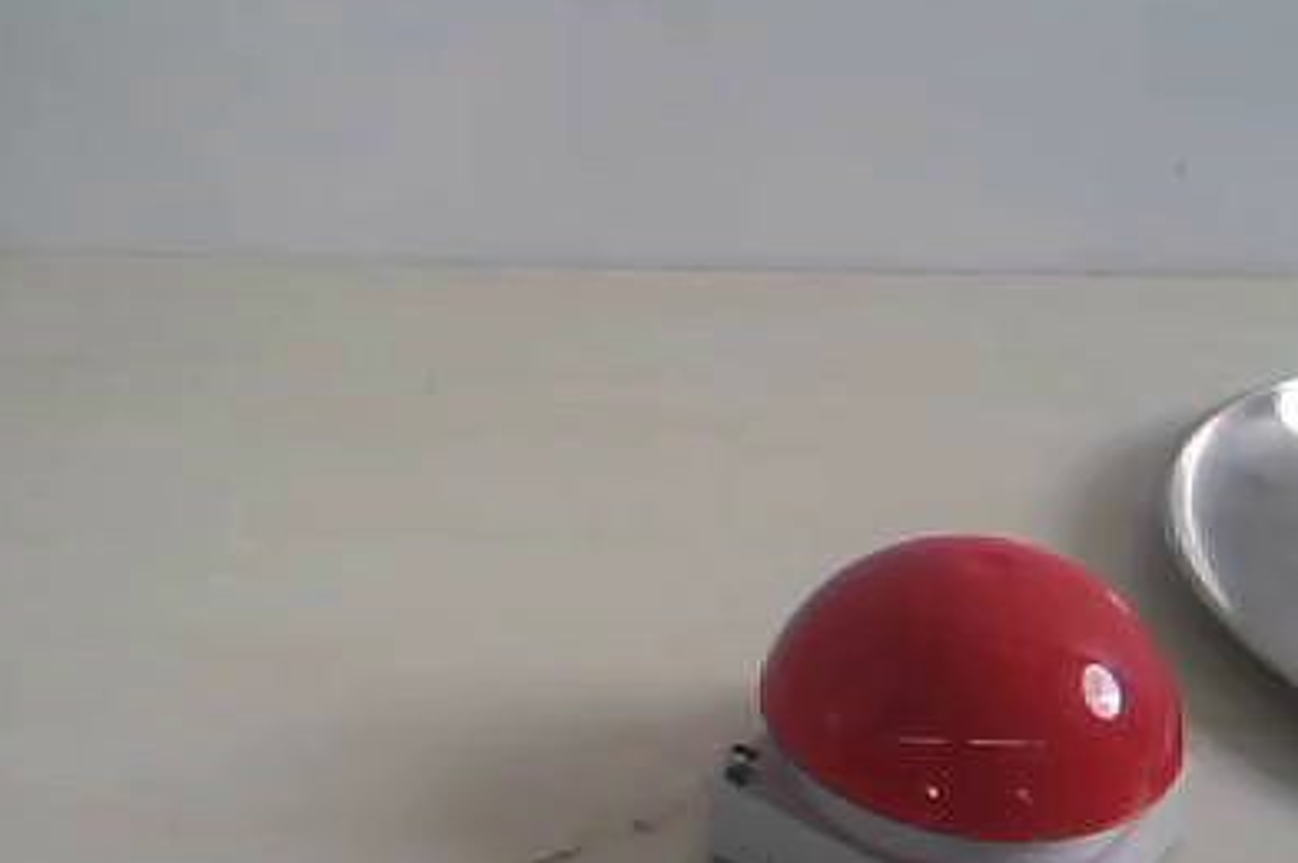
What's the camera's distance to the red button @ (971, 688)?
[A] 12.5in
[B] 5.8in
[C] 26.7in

[A]

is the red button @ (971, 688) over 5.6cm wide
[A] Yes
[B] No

[A]

